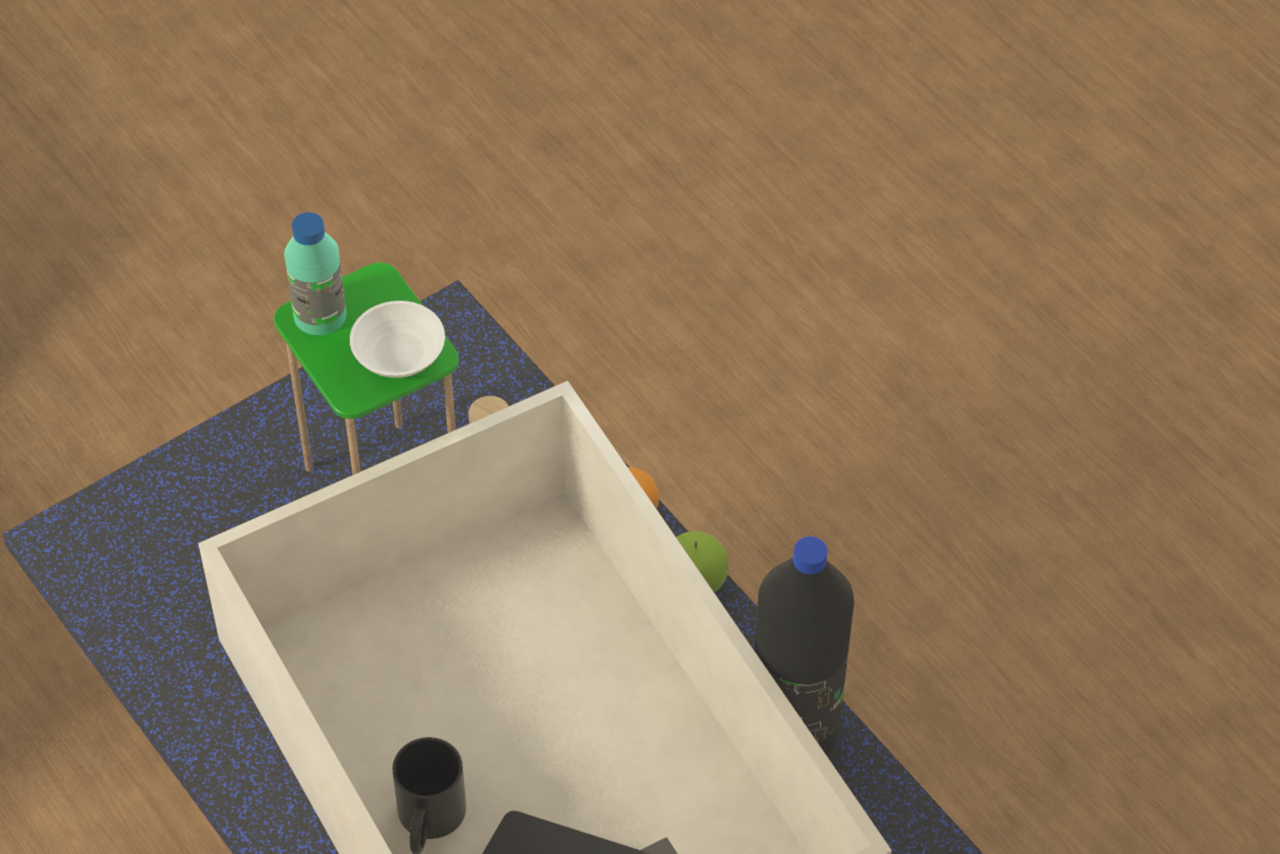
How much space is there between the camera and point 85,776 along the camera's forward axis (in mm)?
3508

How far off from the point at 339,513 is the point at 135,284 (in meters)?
1.324

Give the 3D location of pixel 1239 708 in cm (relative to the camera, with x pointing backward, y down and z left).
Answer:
(-357.3, 35.5, -75.7)

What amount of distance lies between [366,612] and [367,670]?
6.8 cm

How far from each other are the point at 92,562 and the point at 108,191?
130.5cm

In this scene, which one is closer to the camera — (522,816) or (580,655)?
(522,816)

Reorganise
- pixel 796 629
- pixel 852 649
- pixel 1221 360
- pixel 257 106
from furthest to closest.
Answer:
pixel 257 106 → pixel 1221 360 → pixel 852 649 → pixel 796 629

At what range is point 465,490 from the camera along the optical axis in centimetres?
283.8

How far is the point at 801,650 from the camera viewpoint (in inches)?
101.40

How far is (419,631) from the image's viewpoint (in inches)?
111.58

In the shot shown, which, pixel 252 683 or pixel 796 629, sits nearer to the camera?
pixel 796 629

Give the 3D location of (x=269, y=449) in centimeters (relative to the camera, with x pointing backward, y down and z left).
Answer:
(-297.2, 2.4, 38.9)

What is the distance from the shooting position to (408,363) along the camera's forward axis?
8.905 ft

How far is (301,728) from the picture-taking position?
2.586 metres

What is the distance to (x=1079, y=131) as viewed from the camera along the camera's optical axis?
415.9 centimetres

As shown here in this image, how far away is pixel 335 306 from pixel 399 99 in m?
1.521

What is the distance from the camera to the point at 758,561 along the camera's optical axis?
12.150ft
